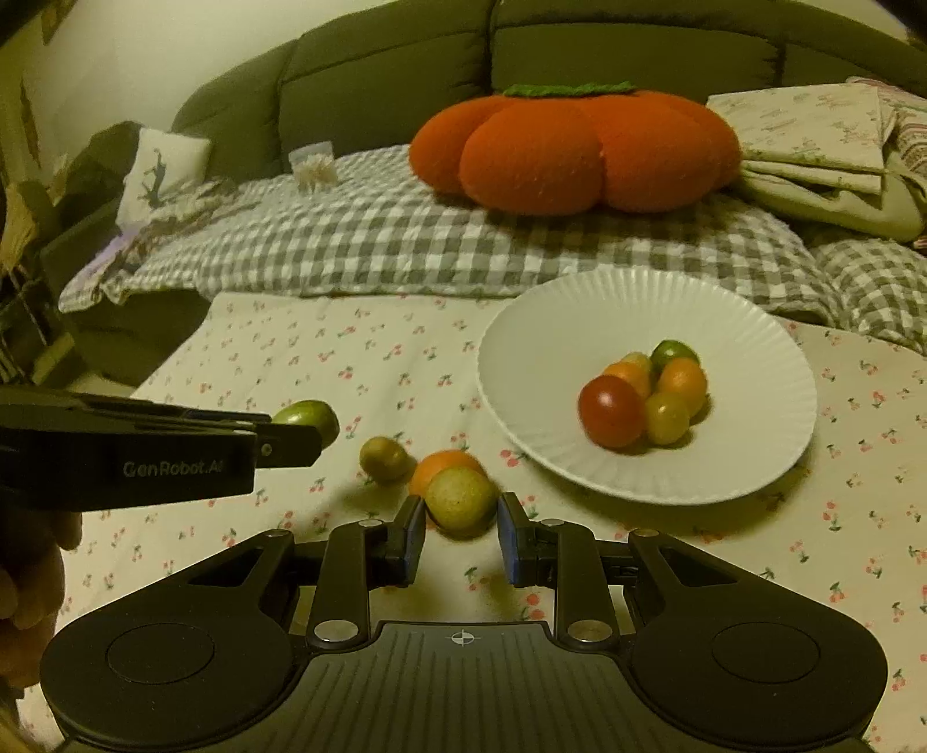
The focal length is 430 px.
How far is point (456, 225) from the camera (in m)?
0.39
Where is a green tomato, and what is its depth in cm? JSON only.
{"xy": [667, 414], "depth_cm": 20.8}
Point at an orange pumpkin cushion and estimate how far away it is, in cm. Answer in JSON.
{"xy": [642, 150], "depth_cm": 28.7}
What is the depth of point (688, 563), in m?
0.07
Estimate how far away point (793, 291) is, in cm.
26.9
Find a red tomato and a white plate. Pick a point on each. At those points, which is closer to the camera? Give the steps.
Red tomato: at (613, 416), depth ≈ 20.4 cm
White plate: at (568, 328), depth ≈ 29.5 cm
Compare the depths: 20.4 < 29.5
Closer: red tomato
